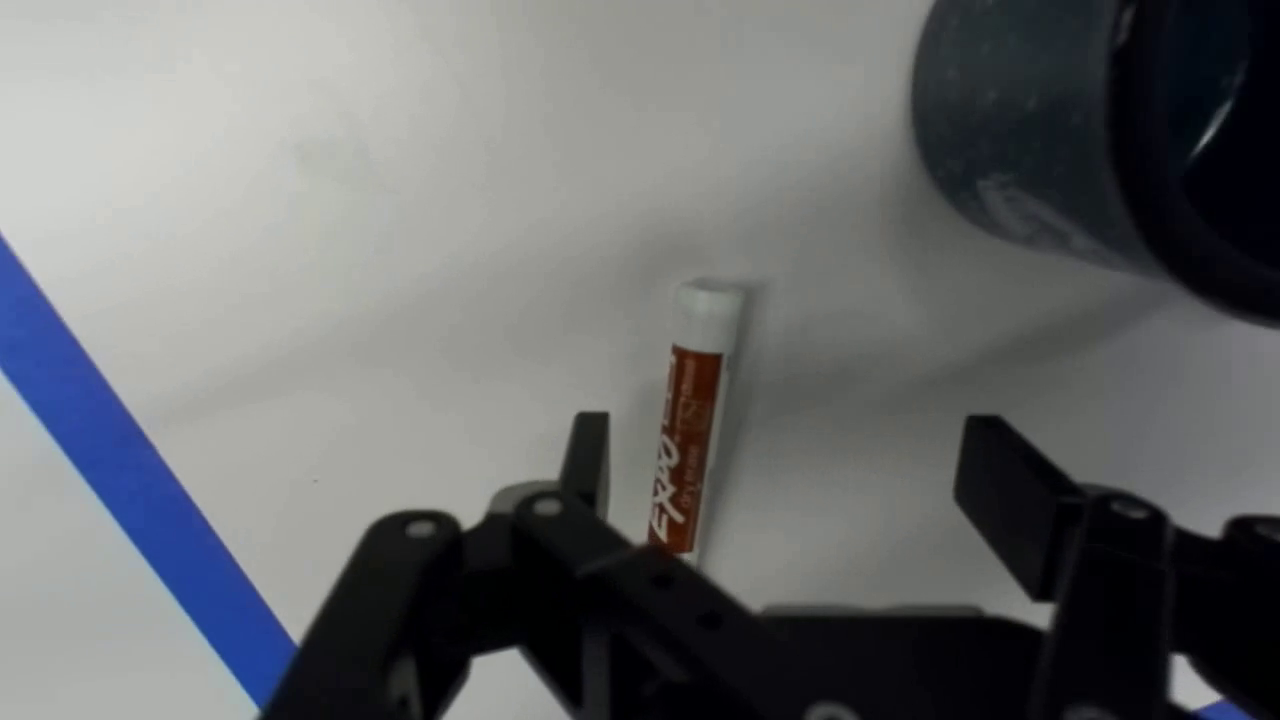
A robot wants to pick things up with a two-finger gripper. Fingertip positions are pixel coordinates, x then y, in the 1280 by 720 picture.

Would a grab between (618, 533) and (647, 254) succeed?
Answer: No

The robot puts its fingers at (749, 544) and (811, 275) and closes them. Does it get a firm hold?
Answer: No

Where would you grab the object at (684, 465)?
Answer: [[623, 401], [751, 414]]

